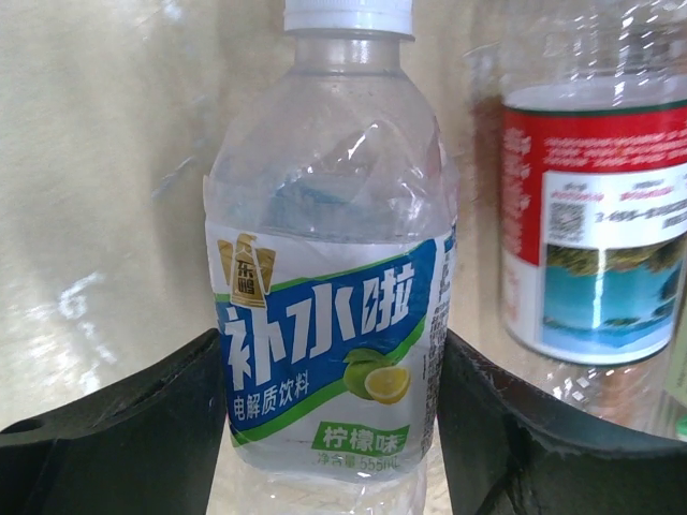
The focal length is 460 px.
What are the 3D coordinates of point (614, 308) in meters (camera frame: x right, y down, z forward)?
(0.090, 0.017, 0.150)

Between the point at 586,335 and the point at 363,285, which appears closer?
the point at 363,285

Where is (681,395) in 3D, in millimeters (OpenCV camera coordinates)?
(177, 72, 234)

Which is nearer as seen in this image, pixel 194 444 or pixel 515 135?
pixel 194 444

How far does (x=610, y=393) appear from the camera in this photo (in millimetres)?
217

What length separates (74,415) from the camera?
78 millimetres

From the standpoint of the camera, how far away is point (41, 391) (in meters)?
0.161

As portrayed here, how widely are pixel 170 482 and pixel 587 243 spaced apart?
0.133 metres

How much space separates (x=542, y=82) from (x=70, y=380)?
0.622ft

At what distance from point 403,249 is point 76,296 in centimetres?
11.5

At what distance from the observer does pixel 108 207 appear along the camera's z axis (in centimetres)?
14.6

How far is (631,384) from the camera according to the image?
0.736 feet

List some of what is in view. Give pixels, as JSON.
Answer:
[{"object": "clear lemon-labelled bottle", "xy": [334, 214]}]

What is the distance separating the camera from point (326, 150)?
9.9 centimetres

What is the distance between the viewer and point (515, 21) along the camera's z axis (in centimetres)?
16.6

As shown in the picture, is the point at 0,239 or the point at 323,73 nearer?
the point at 323,73

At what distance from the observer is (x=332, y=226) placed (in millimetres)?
100

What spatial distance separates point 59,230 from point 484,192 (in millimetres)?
153
